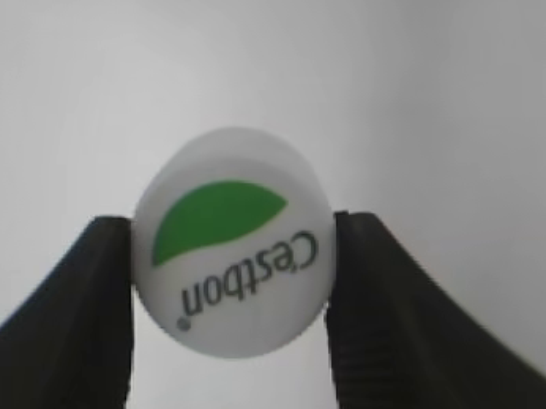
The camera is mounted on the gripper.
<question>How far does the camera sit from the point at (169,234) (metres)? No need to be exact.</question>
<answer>0.11 metres</answer>
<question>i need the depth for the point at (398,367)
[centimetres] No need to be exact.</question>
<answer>8 centimetres</answer>
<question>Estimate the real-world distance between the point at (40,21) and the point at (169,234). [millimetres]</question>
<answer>175 millimetres</answer>
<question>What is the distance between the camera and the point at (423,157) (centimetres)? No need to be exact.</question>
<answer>28 centimetres</answer>
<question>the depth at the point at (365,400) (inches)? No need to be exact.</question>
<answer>4 inches</answer>
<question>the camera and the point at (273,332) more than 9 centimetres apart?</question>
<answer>yes</answer>
